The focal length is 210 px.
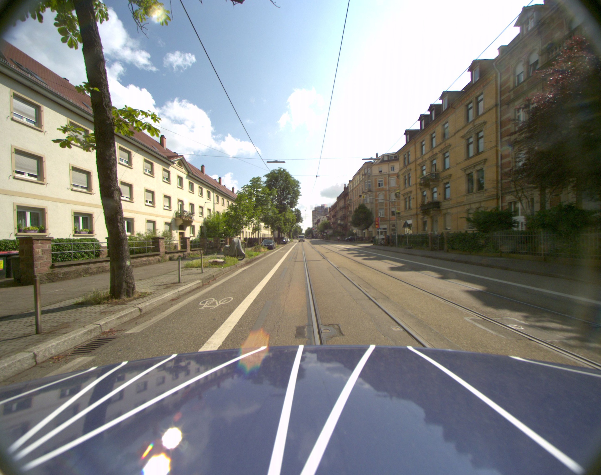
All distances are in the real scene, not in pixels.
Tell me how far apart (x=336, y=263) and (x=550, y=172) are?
920 centimetres

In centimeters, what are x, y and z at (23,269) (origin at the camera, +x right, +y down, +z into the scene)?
(-901, 96, 685)

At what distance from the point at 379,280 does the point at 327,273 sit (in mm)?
2408

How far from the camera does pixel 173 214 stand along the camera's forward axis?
2445 centimetres

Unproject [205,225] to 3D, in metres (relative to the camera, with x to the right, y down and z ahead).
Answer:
(-14.79, -2.28, 32.42)

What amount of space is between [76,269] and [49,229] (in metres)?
7.56

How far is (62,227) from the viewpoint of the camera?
13.1 metres

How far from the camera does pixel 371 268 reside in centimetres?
1038

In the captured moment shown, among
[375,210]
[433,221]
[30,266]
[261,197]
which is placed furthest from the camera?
[375,210]

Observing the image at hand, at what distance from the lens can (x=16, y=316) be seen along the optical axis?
461 centimetres

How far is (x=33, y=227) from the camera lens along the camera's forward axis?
1206 centimetres

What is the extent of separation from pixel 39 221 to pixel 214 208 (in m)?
21.4

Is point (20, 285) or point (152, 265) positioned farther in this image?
point (152, 265)

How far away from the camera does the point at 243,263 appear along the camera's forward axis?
43.7 ft

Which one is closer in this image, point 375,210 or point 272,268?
point 272,268

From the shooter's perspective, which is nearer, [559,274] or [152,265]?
[559,274]

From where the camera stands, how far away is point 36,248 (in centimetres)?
700

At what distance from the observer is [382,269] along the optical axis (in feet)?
32.9

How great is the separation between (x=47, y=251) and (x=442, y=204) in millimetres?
32216

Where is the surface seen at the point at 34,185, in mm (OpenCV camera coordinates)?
(-14865, -2995, 11740)

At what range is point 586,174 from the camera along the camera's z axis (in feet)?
21.5

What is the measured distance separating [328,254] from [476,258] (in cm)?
1022

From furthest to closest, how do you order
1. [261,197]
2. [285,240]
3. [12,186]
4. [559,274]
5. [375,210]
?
[375,210]
[285,240]
[261,197]
[12,186]
[559,274]
